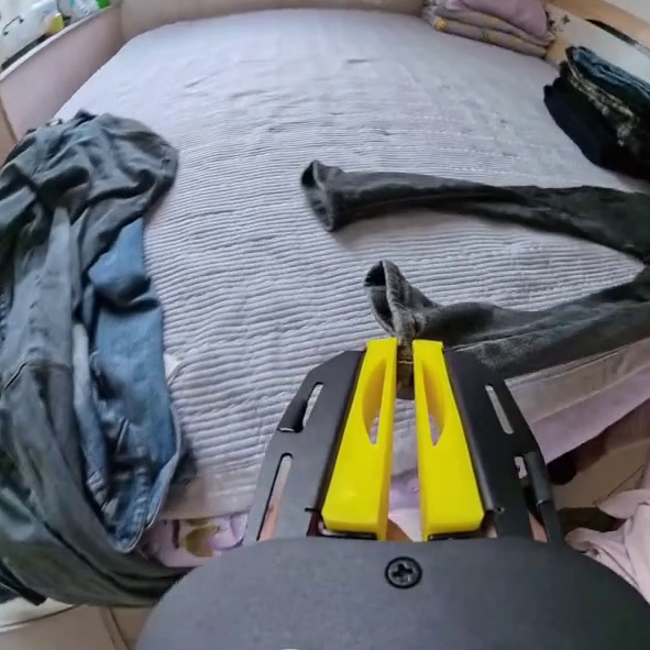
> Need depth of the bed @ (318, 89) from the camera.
0.698 m
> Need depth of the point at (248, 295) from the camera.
0.397 m
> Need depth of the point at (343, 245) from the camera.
0.431 m
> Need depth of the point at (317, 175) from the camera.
0.448 m
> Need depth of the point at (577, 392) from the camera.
0.330 m
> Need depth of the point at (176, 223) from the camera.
0.465 m
